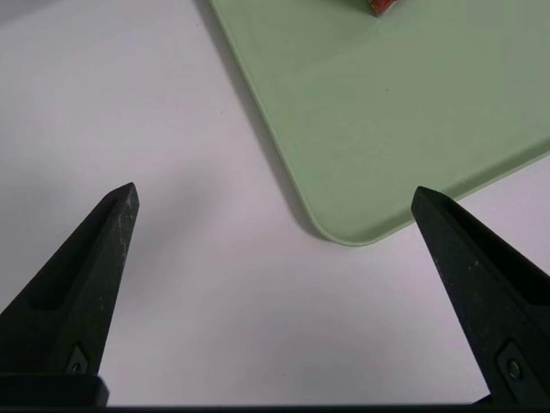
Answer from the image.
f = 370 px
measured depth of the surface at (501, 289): 3 in.
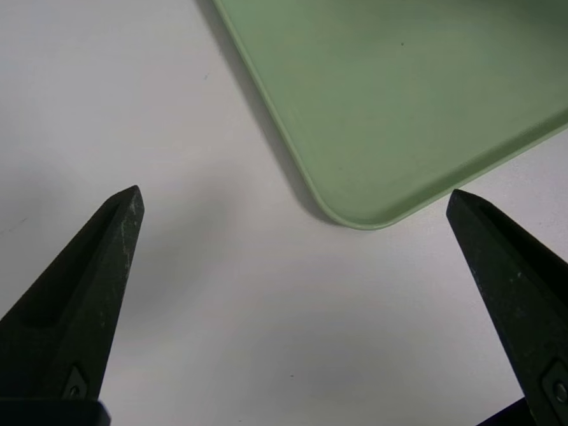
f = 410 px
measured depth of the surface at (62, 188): 8 in.
